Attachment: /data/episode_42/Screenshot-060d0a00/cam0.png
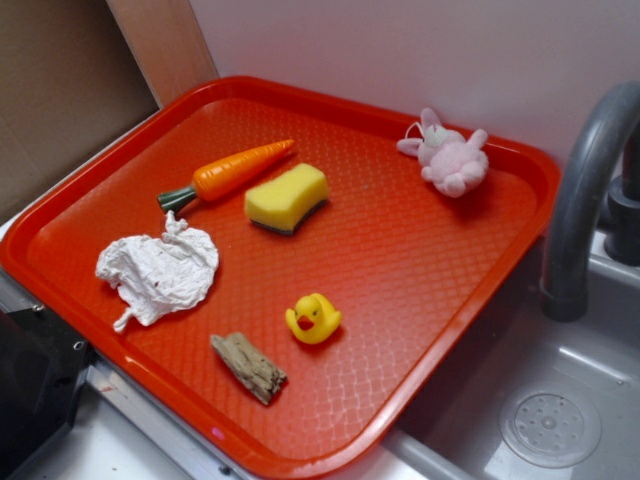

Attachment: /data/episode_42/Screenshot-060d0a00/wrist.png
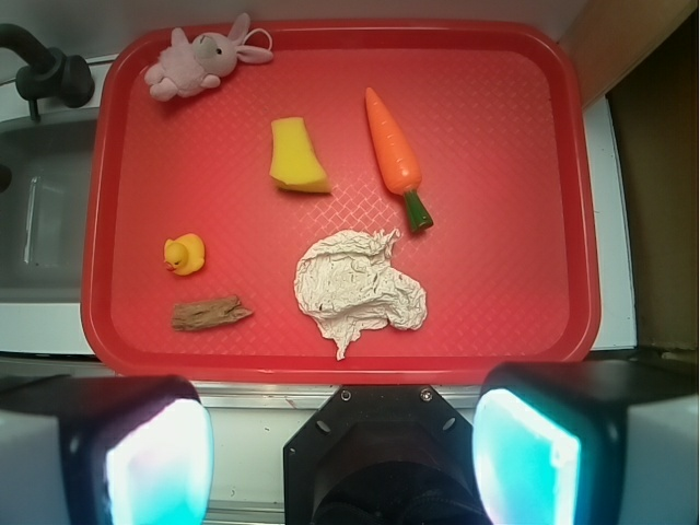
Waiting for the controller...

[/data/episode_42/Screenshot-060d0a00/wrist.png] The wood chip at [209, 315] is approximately 2.2 cm in width.
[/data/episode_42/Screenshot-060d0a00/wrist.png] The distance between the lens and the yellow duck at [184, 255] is 29.3 cm.
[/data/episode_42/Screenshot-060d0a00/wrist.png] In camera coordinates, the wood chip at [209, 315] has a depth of 29.2 cm.
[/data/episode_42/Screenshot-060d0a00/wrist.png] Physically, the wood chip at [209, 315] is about 6.2 cm in length.
